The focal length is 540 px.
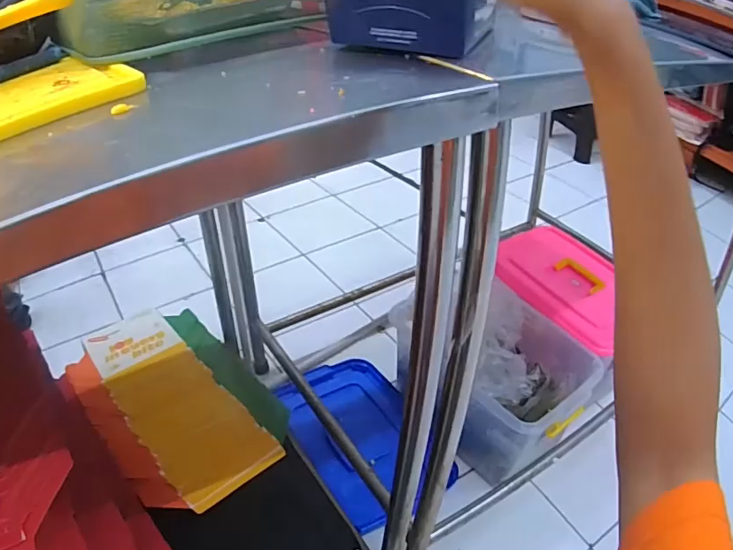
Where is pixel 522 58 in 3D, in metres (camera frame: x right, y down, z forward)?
(0.138, -0.178, 0.417)

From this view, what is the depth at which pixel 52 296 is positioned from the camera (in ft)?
5.051

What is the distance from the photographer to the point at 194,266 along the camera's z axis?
174.7 cm

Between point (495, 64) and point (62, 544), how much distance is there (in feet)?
1.966

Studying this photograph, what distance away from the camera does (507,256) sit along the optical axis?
1.261 m

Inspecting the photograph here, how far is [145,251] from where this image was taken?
174.5 centimetres

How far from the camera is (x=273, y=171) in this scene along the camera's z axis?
0.273 meters

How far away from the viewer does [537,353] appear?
1.158 meters

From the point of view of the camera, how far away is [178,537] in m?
0.778

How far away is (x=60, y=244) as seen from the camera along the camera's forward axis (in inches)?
8.99

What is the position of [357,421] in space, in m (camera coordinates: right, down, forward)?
(-0.014, 0.336, 1.224)

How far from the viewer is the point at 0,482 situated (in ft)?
1.163

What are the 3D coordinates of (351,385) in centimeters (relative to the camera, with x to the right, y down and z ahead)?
(-3.1, 26.0, 127.5)
